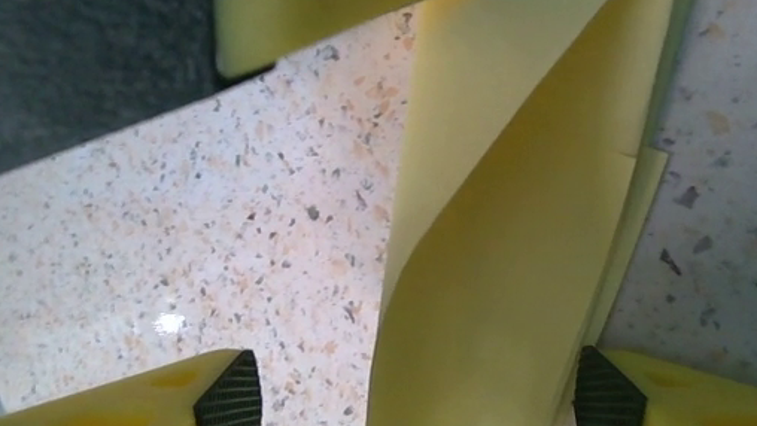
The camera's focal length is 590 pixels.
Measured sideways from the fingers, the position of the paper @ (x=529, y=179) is 0.018 m right.
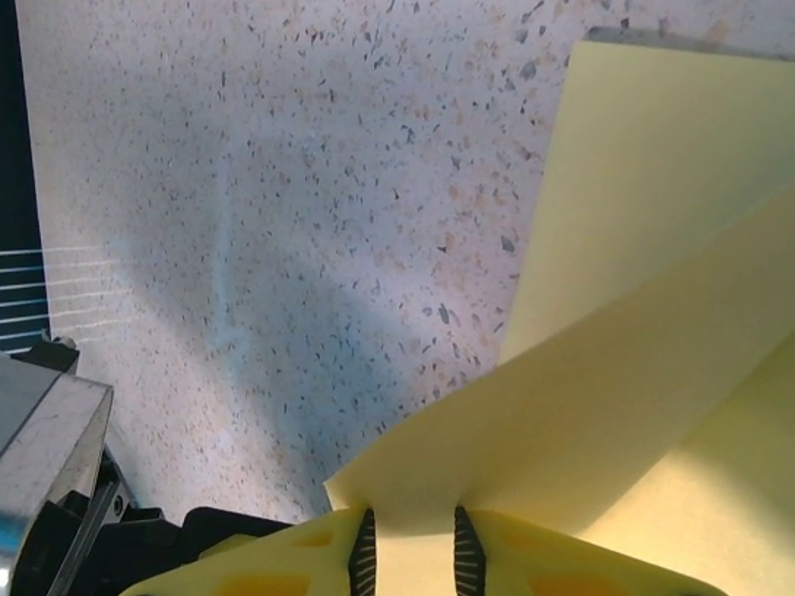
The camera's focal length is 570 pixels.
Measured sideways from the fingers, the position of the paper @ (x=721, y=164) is 0.048 m right.
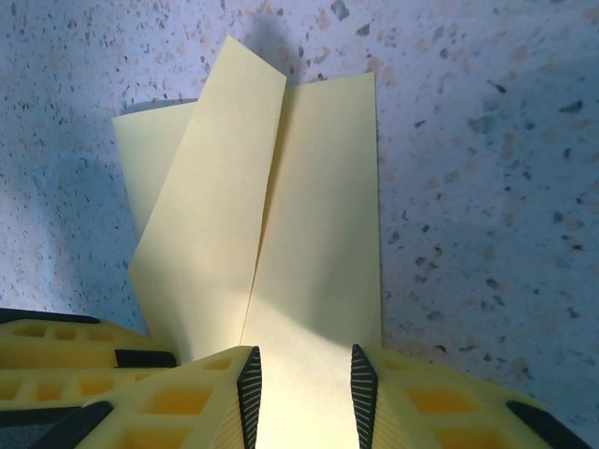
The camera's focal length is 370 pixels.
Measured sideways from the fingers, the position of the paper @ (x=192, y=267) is 0.039 m left.
